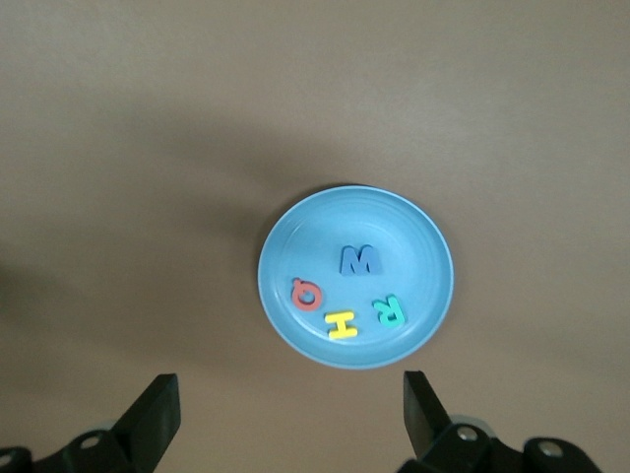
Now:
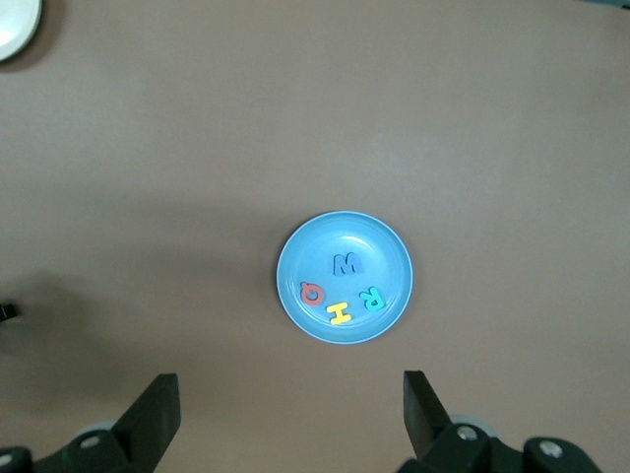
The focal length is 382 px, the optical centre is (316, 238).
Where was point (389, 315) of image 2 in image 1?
[410, 337]
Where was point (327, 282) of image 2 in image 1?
[329, 282]
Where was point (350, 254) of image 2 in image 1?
[367, 247]
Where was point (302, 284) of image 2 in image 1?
[295, 281]
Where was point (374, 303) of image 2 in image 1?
[392, 317]
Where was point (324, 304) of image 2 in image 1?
[322, 311]
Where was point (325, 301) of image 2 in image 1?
[324, 306]
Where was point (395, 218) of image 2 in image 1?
[437, 202]
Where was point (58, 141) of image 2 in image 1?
out of view
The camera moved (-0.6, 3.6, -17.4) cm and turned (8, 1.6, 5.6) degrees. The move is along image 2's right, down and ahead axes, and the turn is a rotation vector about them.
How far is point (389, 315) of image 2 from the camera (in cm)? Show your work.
Match in image 1: (410, 337)
Lens distortion: small
With the camera's turn undone = (410, 337) rotated by (-8, -1.6, -5.6) degrees = (415, 386)
Disparity in y = 386 - 315 = 71 px
Pixels from centre = 386 - 238 = 148 px
Depth = (focal length * move down - pixels from centre * move ahead) / disparity = (382 * 3.6 - 148 * (-17.4)) / 71 = (1375.2 - (-2575.2)) / 71 = 3950.4 / 71 = 55.6 cm
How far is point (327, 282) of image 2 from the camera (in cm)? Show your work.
Match in image 1: (329, 282)
Lens distortion: small
With the camera's turn undone = (329, 282) rotated by (-8, -1.6, -5.6) degrees = (326, 336)
Disparity in y = 336 - 282 = 54 px
Pixels from centre = 336 - 238 = 98 px
Depth = (focal length * move down - pixels from centre * move ahead) / disparity = (382 * 3.6 - 98 * (-17.4)) / 54 = (1375.2 - (-1705.2)) / 54 = 3080.4 / 54 = 57.0 cm
